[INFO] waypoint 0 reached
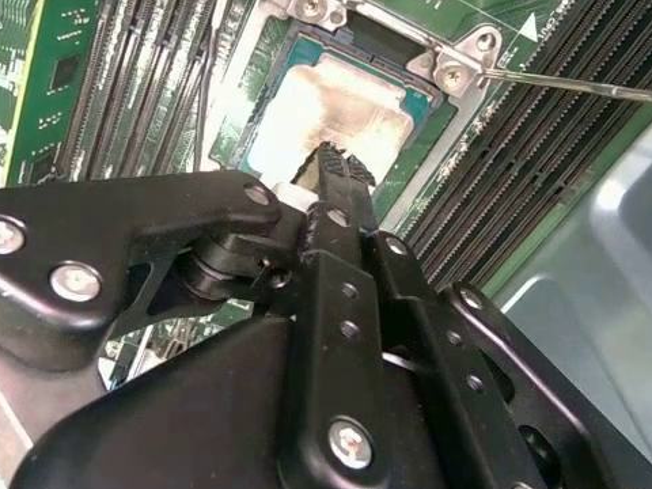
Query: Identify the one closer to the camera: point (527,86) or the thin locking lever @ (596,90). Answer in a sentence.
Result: Between point (527,86) and the thin locking lever @ (596,90), the one that comes first in depth is the thin locking lever @ (596,90).
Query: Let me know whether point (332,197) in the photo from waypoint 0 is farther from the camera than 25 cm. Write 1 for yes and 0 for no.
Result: 0
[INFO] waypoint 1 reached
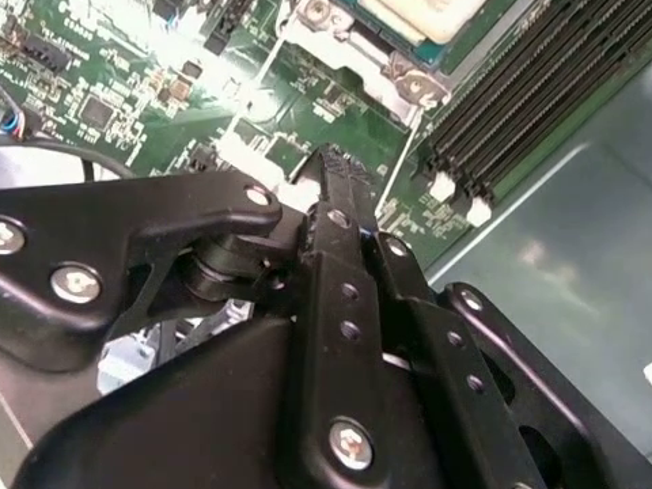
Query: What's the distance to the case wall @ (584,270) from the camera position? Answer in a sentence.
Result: From the viewpoint of this photo, the case wall @ (584,270) is 18.8 cm away.
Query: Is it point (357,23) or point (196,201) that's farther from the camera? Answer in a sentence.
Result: Comparing point (357,23) with point (196,201), the object at greater depth is point (357,23).
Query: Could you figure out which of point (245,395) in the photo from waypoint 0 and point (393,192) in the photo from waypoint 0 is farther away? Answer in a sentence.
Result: Of the pair point (245,395) in the photo from waypoint 0 and point (393,192) in the photo from waypoint 0, the one farther out is point (393,192) in the photo from waypoint 0.
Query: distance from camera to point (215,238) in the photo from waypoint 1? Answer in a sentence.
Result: Point (215,238) in the photo from waypoint 1 is at a depth of 10.5 cm.
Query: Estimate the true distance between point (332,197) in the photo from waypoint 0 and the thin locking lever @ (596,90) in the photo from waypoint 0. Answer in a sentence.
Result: The vector from point (332,197) in the photo from waypoint 0 to the thin locking lever @ (596,90) in the photo from waypoint 0 has a length of 6.3 cm.
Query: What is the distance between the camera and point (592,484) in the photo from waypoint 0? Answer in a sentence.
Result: The depth of point (592,484) in the photo from waypoint 0 is 9.1 cm.
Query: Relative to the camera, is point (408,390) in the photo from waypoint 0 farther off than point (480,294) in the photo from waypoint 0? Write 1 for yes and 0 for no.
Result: 0
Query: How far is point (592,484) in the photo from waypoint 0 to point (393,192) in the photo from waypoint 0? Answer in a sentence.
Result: The direct distance between point (592,484) in the photo from waypoint 0 and point (393,192) in the photo from waypoint 0 works out to 11.3 cm.
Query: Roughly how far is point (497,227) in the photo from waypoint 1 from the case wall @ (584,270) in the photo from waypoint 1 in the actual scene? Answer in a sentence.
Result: A straight line from point (497,227) in the photo from waypoint 1 to the case wall @ (584,270) in the photo from waypoint 1 would be 5.5 cm long.
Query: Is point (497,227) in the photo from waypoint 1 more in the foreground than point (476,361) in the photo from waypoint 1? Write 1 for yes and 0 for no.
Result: 0
